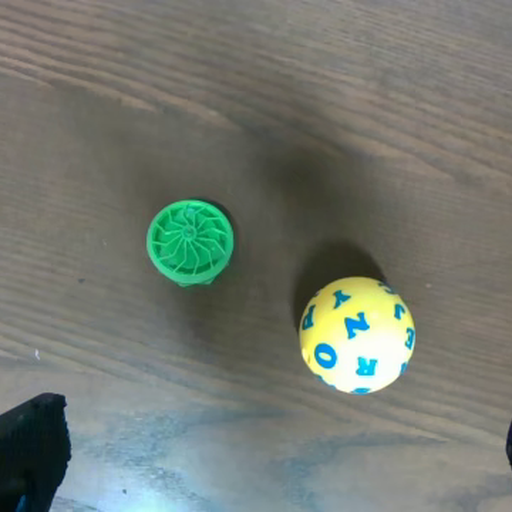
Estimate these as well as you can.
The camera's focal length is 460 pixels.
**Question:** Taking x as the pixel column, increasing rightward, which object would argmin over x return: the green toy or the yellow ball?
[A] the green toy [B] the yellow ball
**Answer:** A

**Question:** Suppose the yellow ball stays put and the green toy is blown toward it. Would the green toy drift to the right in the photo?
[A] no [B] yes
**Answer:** B

